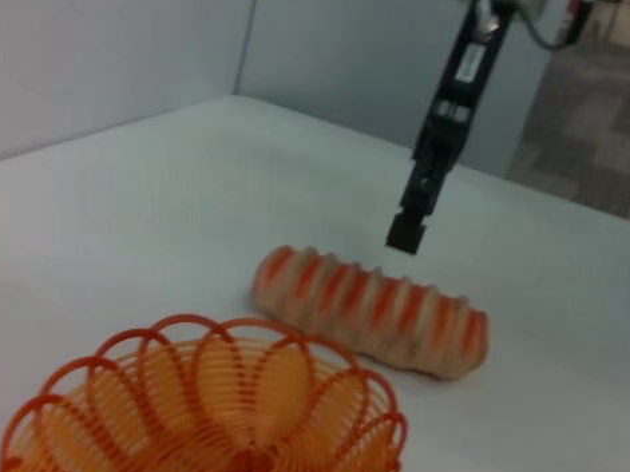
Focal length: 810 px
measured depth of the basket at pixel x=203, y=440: 34.3 cm.
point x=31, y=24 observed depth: 56.8 cm.
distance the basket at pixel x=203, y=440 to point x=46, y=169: 32.5 cm.
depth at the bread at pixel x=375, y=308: 44.7 cm.
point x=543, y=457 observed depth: 40.6 cm.
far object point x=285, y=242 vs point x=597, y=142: Point x=597, y=142.
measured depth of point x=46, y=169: 59.8 cm.
